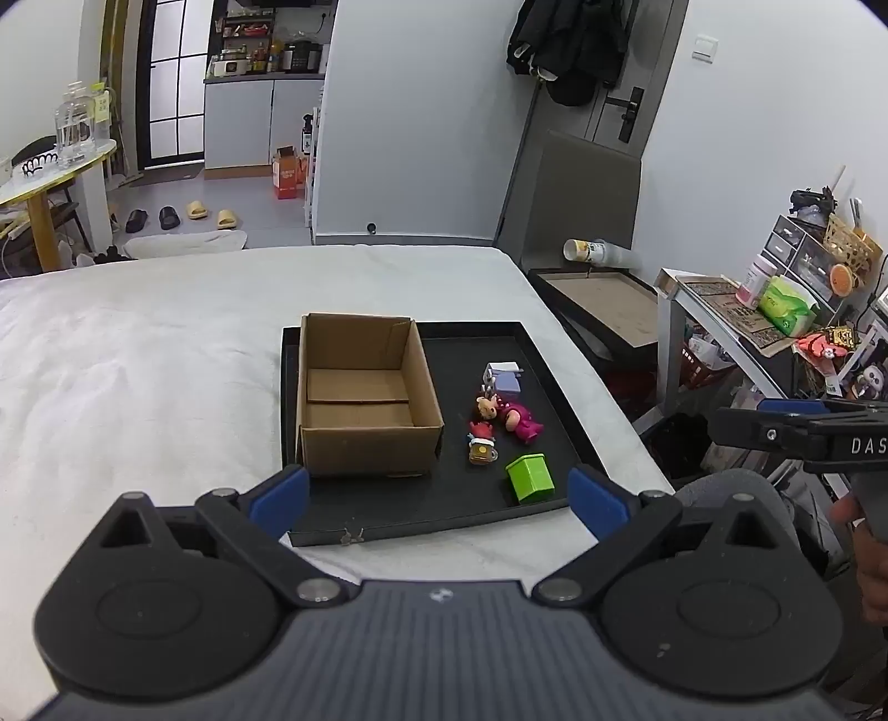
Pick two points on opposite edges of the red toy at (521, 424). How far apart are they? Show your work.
Actual size ≈ 6.6 cm
Edge pixels: (500, 404), (535, 437)
Size in the image = √((535 - 500)² + (437 - 404)²) = 48 px
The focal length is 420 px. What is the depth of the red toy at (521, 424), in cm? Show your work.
Depth = focal length × actual size / size in the image = 420 × 6.6 / 48 = 57.8 cm
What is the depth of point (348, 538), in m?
0.40
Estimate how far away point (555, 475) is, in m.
0.53
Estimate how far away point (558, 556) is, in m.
0.43
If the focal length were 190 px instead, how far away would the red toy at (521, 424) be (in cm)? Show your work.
Depth = focal length × actual size / size in the image = 190 × 6.6 / 48 = 26.1 cm
